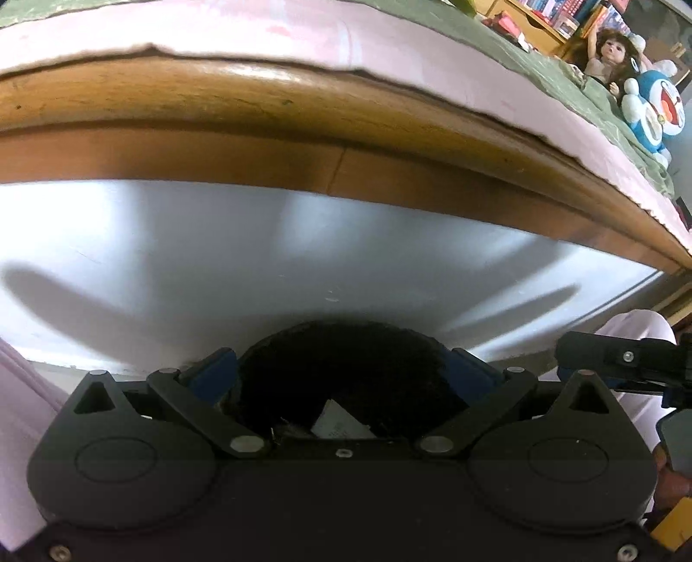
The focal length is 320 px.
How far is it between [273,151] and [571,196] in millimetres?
155

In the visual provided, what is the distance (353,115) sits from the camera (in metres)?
0.094

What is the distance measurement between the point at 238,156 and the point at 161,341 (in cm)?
31.0

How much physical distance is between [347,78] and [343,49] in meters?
0.011

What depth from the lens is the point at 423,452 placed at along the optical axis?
0.055 meters

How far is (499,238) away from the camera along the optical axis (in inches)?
9.38

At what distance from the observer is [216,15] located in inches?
2.86

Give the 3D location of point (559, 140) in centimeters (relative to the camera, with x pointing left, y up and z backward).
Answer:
(-10.6, 6.4, -12.2)

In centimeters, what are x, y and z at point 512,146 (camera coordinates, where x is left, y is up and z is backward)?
(-6.9, 5.1, -11.2)

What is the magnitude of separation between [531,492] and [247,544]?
0.148 ft

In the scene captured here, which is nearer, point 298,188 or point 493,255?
point 298,188

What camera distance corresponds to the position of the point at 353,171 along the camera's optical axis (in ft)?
0.445

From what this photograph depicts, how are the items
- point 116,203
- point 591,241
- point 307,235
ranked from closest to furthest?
point 116,203, point 307,235, point 591,241

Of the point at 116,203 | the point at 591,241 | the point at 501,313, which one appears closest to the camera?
the point at 116,203

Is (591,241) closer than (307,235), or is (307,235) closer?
(307,235)

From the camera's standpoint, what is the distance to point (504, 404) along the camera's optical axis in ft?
0.239

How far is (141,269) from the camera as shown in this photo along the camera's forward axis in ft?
0.681

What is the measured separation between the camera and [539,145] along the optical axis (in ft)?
0.386

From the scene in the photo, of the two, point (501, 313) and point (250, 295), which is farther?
point (501, 313)

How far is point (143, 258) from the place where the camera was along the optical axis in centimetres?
19.6

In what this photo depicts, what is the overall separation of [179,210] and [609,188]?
0.847ft

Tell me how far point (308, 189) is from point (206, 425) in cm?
11.0

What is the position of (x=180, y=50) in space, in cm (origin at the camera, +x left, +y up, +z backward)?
(4.4, 6.1, -6.5)
